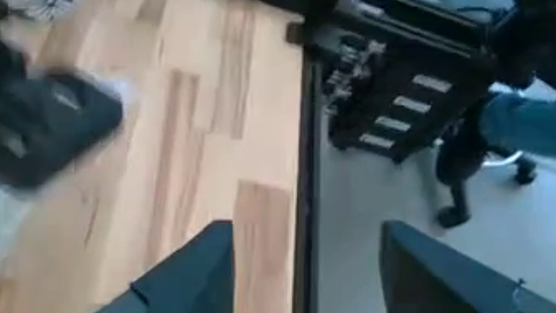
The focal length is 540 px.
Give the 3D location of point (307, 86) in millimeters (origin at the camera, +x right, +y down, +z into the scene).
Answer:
(28, -67, 513)

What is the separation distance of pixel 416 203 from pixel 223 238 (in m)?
1.489

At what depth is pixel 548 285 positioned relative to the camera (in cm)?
151.5

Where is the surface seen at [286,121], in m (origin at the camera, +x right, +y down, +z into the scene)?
(0.007, -0.032, 0.479)

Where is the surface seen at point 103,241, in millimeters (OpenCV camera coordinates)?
(-120, 58, 362)

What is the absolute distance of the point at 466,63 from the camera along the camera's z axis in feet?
1.943

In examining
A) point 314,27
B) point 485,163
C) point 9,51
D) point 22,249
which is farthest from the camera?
point 485,163

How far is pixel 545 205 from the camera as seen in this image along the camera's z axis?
66.34 inches

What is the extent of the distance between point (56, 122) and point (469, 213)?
1437 mm

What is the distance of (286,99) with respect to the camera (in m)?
0.492

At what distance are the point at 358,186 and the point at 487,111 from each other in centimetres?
38.8

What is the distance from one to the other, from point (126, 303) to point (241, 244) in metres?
0.333

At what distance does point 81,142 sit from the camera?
20.1 cm

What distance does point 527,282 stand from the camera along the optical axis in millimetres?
1495

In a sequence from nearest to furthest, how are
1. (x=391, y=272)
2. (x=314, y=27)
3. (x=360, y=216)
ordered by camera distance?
1. (x=391, y=272)
2. (x=314, y=27)
3. (x=360, y=216)

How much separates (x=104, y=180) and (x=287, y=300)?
0.160 m

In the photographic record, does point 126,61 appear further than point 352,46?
No

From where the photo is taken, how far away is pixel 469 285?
2.99 inches

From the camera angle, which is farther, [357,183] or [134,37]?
[357,183]

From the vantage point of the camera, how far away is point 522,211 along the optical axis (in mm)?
1632

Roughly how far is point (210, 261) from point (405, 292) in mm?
34

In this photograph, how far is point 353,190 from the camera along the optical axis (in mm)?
1477

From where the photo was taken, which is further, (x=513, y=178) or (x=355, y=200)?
(x=513, y=178)
